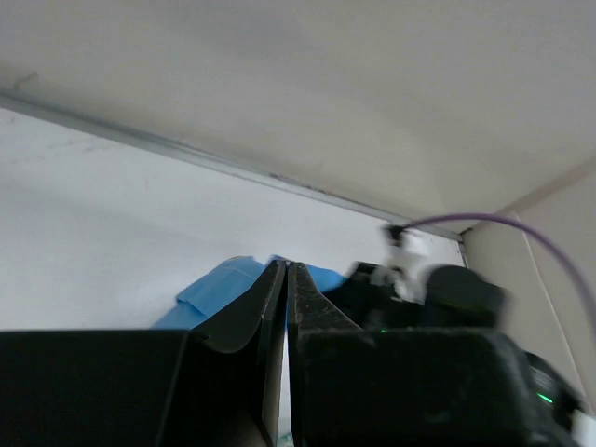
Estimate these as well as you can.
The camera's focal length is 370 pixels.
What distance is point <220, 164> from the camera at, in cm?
68.1 centimeters

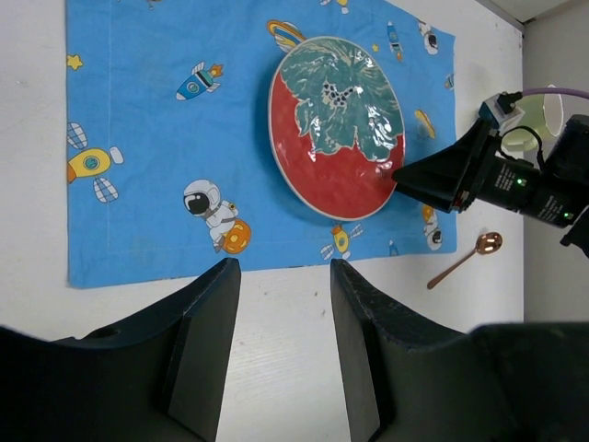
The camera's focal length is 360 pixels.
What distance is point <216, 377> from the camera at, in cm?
11.0 centimeters

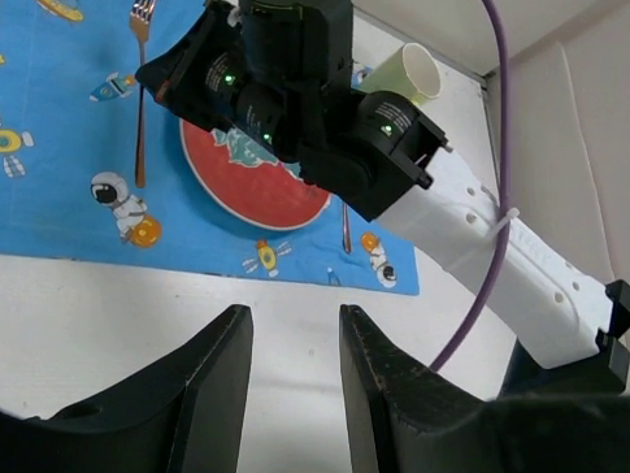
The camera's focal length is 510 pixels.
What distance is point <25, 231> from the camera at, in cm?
43.8 centimeters

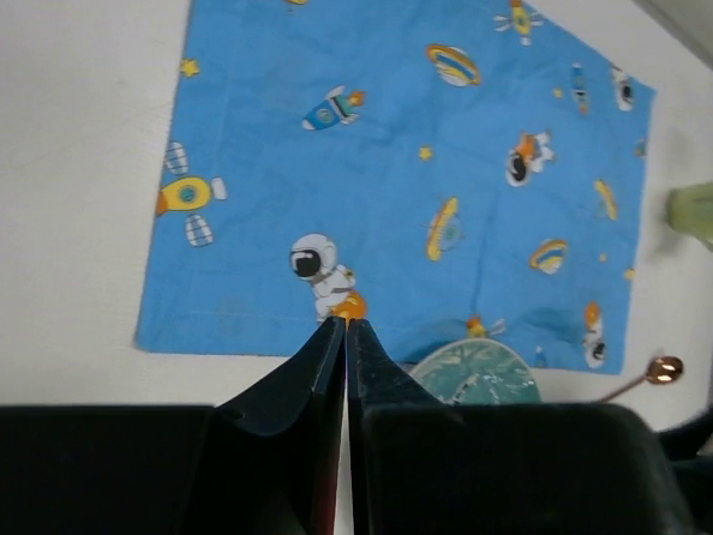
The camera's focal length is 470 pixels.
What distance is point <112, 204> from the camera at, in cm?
27.7 centimeters

